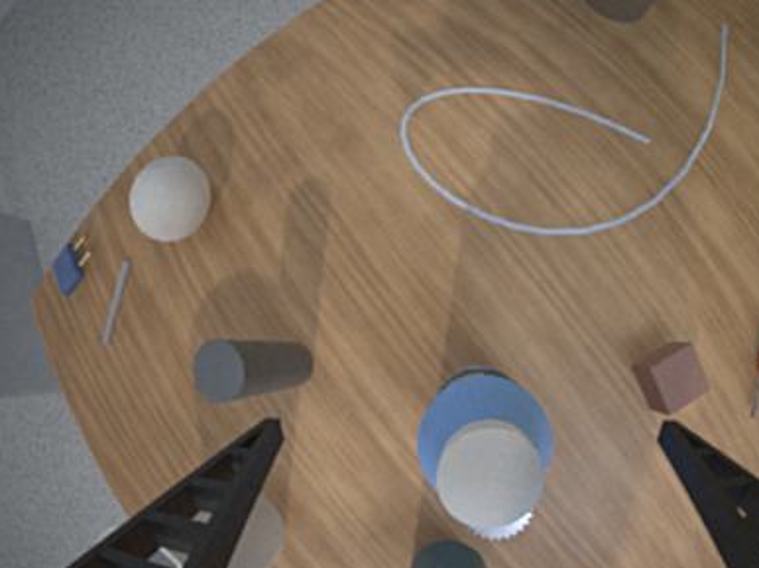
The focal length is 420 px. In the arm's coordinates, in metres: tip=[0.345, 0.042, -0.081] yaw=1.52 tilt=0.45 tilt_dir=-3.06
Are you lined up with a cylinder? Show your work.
Cylinder: pixel (250, 368)
Spot straight below the gripper: (476, 427)
Error right in the image ≈ -0.099 m
Error up in the image ≈ 0.013 m
Image right, in the arm's axes = (cos(yaw), sin(yaw)) = (cos(1.52), sin(1.52)) = (0.051, 0.999)
Image up, in the arm's axes = (-sin(yaw), cos(yaw)) = (-0.999, 0.051)
Move = error right * image right + error up * image up = -0.099 * (0.051, 0.999) + 0.013 * (-0.999, 0.051) = (-0.018, -0.098) m
Goal = tip + move = (0.345, 0.042) + (-0.018, -0.098) = (0.327, -0.056) m
Distance to move = sqrt((-0.018)^2 + (-0.098)^2) = 0.100 m
Lined up (within 0.02 m)? 0.100 >= 0.02, so no
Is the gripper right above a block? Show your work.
Block: pixel (671, 378)
Spot straight below the gripper: (476, 427)
Error right in the image ≈ 0.112 m
Error up in the image ≈ 0.008 m
Image right, in the arm's axes = (cos(yaw), sin(yaw)) = (cos(1.52), sin(1.52)) = (0.051, 0.999)
Image up, in the arm's axes = (-sin(yaw), cos(yaw)) = (-0.999, 0.051)
Move = error right * image right + error up * image up = 0.112 * (0.051, 0.999) + 0.008 * (-0.999, 0.051) = (-0.002, 0.112) m
Goal = tip + move = (0.345, 0.042) + (-0.002, 0.112) = (0.343, 0.154) m
Distance to move = sqrt((-0.002)^2 + 0.112^2) = 0.112 m
Lined up (within 0.02 m)? 0.112 >= 0.02, so no
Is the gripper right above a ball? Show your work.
Ball: pixel (170, 199)
Spot straight below the gripper: (476, 427)
Error right in the image ≈ -0.184 m
Error up in the image ≈ 0.112 m
Image right, in the arm's axes = (cos(yaw), sin(yaw)) = (cos(1.52), sin(1.52)) = (0.051, 0.999)
Image up, in the arm's axes = (-sin(yaw), cos(yaw)) = (-0.999, 0.051)
Move = error right * image right + error up * image up = -0.184 * (0.051, 0.999) + 0.112 * (-0.999, 0.051) = (-0.121, -0.178) m
Goal = tip + move = (0.345, 0.042) + (-0.121, -0.178) = (0.224, -0.136) m
Distance to move = sqrt((-0.121)^2 + (-0.178)^2) = 0.215 m
Lined up (within 0.02 m)? 0.215 >= 0.02, so no
